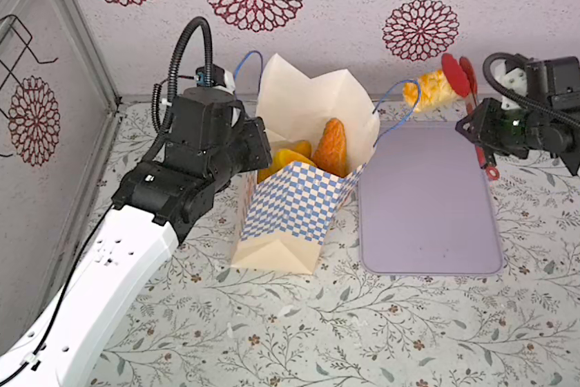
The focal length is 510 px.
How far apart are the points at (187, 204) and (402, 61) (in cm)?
80.6
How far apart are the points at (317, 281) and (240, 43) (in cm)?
56.8
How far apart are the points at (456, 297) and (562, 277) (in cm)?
20.6
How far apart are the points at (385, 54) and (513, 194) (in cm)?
42.7
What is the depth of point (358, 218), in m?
1.017
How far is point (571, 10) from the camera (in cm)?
111.0
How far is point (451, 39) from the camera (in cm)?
117.4
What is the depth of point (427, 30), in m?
1.155
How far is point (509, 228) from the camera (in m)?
1.016
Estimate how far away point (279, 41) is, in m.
1.166
